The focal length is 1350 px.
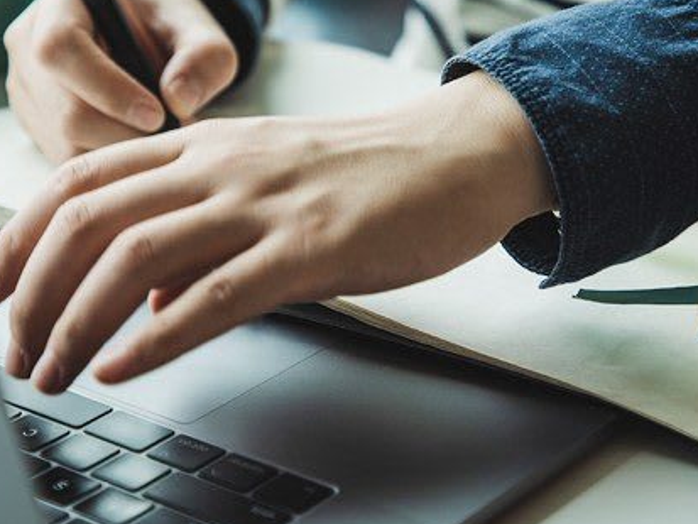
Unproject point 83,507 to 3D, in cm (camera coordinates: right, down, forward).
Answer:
(-7, 7, 36)

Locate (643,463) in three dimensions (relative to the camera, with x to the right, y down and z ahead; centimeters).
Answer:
(9, 6, 39)

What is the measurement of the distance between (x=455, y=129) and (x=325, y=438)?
10 centimetres

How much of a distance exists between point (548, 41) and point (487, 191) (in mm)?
60

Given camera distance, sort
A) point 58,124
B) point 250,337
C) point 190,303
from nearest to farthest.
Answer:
point 190,303, point 250,337, point 58,124

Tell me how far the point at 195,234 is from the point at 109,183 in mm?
56

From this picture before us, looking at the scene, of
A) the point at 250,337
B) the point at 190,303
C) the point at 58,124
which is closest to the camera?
the point at 190,303

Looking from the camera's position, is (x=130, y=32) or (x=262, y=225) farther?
(x=130, y=32)

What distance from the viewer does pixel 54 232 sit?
397 mm

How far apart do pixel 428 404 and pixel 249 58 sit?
31cm

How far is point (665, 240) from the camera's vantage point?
0.44 m

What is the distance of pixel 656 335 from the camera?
43 cm

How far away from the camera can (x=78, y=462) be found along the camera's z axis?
0.39 m

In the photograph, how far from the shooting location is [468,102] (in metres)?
0.43

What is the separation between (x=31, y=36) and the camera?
2.03 feet

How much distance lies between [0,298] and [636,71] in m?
0.21

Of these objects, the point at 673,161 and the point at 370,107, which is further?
the point at 370,107

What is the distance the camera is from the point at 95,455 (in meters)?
0.39

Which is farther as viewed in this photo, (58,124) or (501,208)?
(58,124)

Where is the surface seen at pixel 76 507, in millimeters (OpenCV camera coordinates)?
(-73, 66, 363)

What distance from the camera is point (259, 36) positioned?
686 mm

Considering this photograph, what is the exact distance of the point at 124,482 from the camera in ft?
1.23

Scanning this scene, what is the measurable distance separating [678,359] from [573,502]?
71 mm
